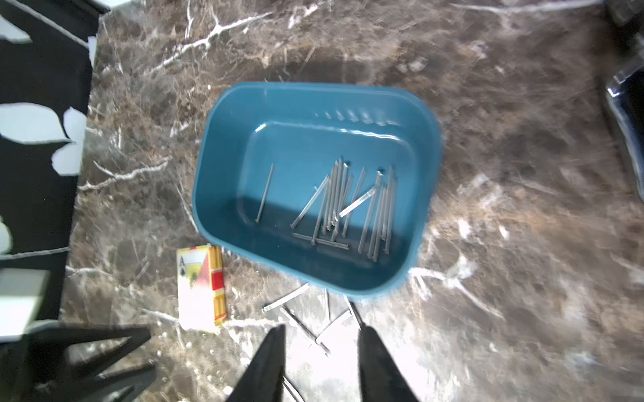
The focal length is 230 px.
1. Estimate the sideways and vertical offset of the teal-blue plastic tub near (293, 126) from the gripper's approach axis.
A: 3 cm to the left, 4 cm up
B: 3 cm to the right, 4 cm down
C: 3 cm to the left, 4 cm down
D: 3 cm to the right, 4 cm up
A
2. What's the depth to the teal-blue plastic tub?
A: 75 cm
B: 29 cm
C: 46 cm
B
